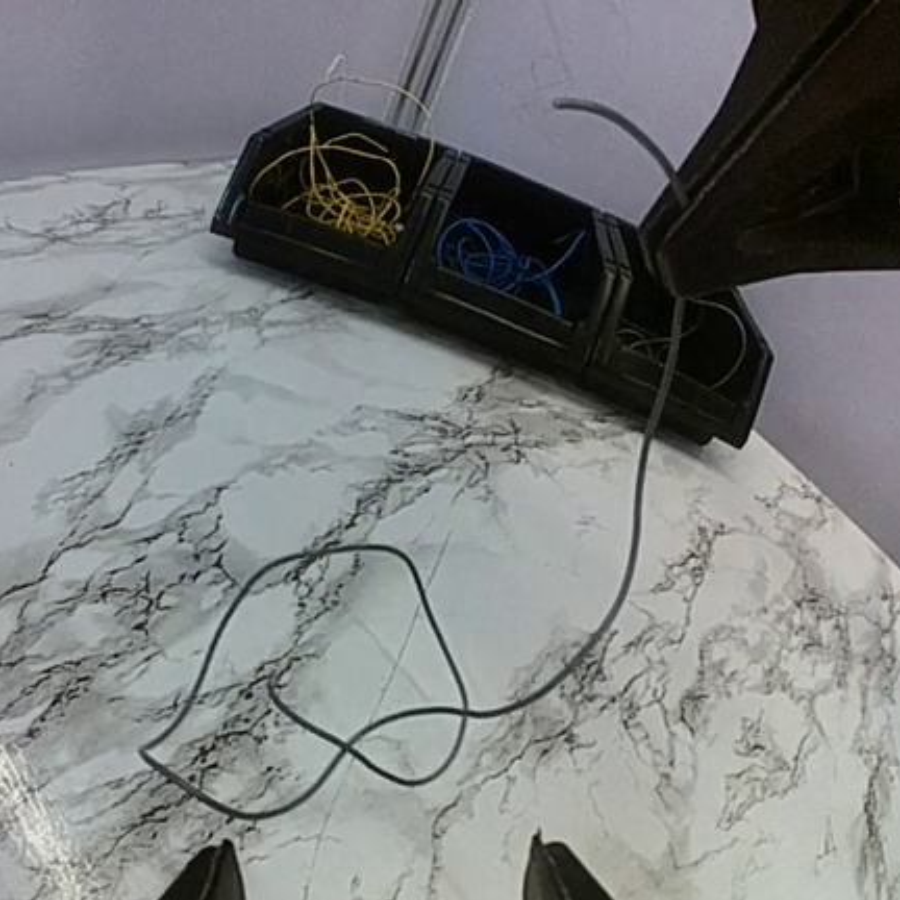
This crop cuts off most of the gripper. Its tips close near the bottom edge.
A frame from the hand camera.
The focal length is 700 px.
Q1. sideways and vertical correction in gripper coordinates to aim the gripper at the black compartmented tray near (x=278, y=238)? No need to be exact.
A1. 6 centimeters to the left / 7 centimeters up

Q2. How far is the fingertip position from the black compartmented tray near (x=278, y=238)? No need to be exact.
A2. ~37 centimeters

